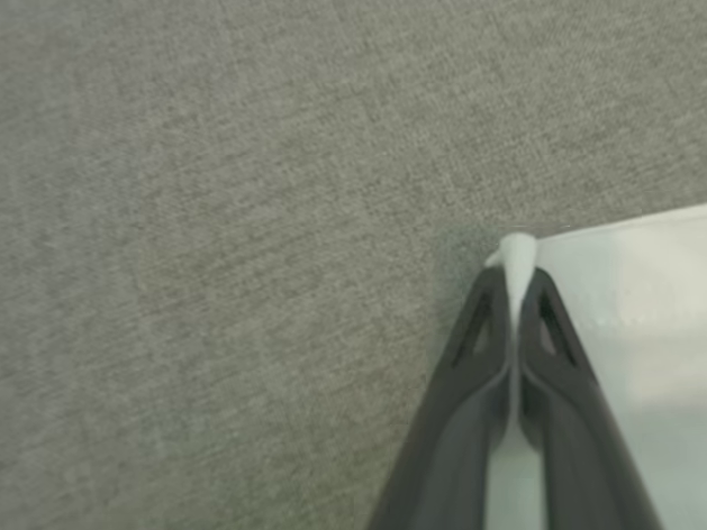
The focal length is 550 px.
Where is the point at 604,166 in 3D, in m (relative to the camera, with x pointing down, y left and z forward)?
(-0.020, -0.049, 0.099)

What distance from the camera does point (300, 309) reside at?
0.351ft

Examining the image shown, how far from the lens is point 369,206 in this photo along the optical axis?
10.8 cm

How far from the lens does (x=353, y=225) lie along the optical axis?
108 millimetres

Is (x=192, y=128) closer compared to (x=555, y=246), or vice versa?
(x=555, y=246)

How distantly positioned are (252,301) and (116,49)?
0.064 meters

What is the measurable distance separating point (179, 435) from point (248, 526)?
0.020m

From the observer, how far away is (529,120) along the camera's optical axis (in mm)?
105

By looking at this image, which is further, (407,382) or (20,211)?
(20,211)

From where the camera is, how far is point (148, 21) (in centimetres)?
13.0

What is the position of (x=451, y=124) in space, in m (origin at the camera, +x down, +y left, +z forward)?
(-0.029, -0.020, 0.108)

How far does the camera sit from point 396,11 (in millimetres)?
117

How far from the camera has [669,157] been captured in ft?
0.316

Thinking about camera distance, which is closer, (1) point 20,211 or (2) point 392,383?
(2) point 392,383

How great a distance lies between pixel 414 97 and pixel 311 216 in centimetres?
3.2

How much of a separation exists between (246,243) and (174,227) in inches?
0.57

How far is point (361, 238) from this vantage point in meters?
0.107

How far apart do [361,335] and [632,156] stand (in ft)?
0.208

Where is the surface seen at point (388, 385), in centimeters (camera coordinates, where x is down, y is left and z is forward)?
(2.2, -0.7, 10.0)

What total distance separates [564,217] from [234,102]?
7.1 cm

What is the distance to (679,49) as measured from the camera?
0.330 feet
